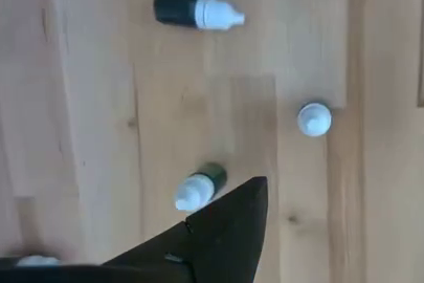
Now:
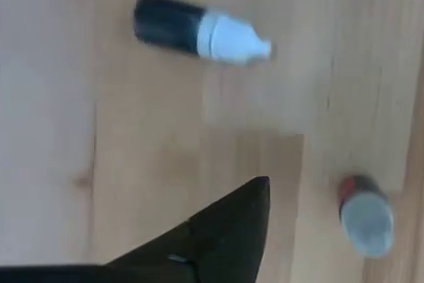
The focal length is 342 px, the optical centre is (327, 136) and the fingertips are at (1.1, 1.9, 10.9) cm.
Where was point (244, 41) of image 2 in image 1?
[226, 14]
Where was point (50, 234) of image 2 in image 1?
[114, 163]
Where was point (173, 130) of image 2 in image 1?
[186, 82]
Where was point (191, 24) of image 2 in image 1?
[190, 7]
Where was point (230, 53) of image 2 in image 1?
[218, 24]
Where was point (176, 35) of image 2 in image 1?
[181, 16]
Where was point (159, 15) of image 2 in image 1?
[169, 3]
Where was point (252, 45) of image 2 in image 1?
[232, 16]
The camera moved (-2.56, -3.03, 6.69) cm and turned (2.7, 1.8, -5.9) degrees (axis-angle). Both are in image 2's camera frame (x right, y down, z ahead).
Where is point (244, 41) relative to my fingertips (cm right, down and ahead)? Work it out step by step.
Same point in image 1: (226, 14)
Lens distortion: small, but the shift is too small to rely on once the turn is undone
Estimated depth ≈ 12.4 cm
Right of the camera = (x − centre x) × depth ÷ focal length = (244 − 327) × 12.4 ÷ 342 = -3.0 cm
Down from the camera = (y − centre y) × depth ÷ focal length = (41 − 136) × 12.4 ÷ 342 = -3.4 cm
Offset = (right, down, depth) − fingertips = (-3.0, -3.4, 12.4) − (1.1, 1.9, 10.9) = (-4.1, -5.3, 1.5) cm
Between the fingers? no
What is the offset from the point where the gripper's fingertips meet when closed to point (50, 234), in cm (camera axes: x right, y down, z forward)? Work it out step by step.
Same point in image 1: (114, 163)
Lens distortion: small
With the camera's turn undone = (114, 163) rotated by (-2.7, -1.8, 5.9) degrees = (96, 157)
Parallax in y = 157 − 234 = -77 px
Pixels from centre = 157 − 136 = 21 px
Depth = (focal length × move down − pixels from centre × move ahead) ÷ parallax = (342 × (-3.03) − 21 × 6.69) ÷ (-77) = (-1036.26 − 140.49) ÷ (-77) = -1176.75 ÷ (-77) = 15.3 cm
Right of the camera ≈ -12.6 cm
Down from the camera ≈ 4.5 cm
Offset = (right, down, depth) − fingertips = (-12.6, 4.5, 15.3) − (1.1, 1.9, 10.9) = (-13.7, 2.6, 4.4) cm
Between the fingers? no
